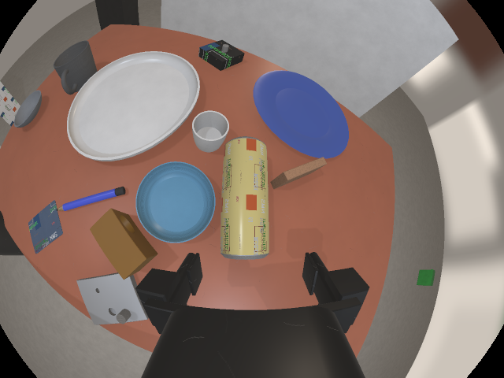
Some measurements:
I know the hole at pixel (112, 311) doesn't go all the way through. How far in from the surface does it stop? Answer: 0.6 cm
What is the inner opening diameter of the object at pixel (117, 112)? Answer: 22.4 cm
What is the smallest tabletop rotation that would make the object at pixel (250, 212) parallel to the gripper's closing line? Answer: 90°
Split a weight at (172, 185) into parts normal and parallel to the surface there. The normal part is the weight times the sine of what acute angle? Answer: 90°
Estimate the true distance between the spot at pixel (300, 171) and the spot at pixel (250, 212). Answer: 8.6 cm
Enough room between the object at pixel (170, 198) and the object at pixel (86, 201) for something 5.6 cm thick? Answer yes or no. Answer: no
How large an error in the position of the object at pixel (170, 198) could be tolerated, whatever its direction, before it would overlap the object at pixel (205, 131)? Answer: 3.0 cm
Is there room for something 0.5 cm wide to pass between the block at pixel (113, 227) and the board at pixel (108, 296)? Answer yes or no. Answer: yes
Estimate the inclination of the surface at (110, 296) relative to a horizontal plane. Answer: 0°
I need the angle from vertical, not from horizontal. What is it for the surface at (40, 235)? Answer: 90°
